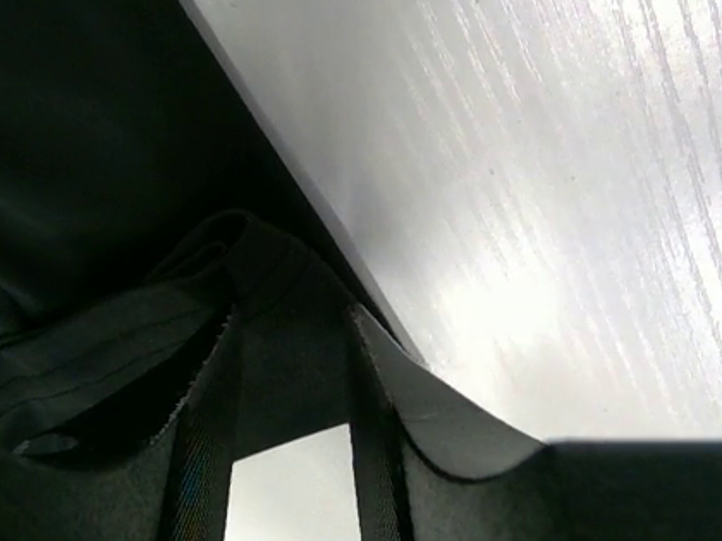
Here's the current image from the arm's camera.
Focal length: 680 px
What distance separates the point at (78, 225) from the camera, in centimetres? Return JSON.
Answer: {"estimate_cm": 14.9}
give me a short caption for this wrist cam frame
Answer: Gripper over dark folded cloth
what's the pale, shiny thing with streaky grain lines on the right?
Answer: It's a flat, light surface with a wood-grain pattern, likely a tabletop.
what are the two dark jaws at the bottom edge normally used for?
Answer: They're gripper fingers, used to pinch and hold objects.
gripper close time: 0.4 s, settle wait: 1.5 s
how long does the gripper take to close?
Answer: 0.4 s
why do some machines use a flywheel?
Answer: A flywheel stores rotational energy and smooths out changes in speed.
